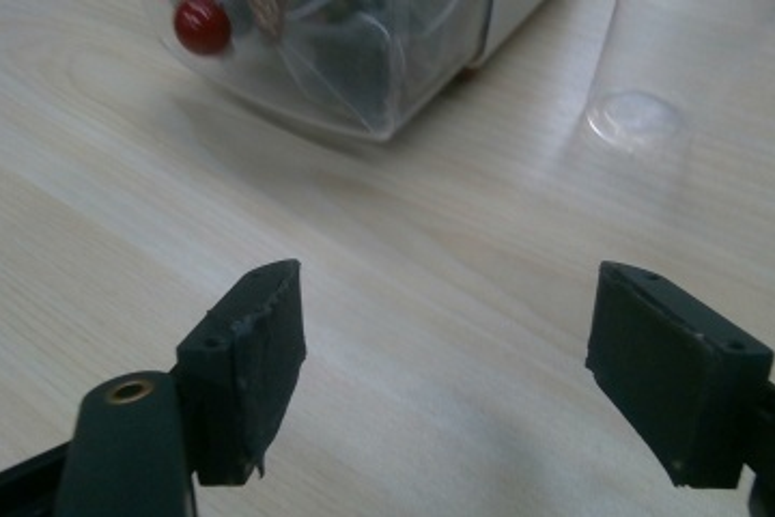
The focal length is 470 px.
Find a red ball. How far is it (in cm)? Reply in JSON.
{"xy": [205, 26], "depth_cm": 14.4}
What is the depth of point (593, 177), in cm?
19.4
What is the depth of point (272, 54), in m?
0.152
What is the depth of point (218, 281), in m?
0.161
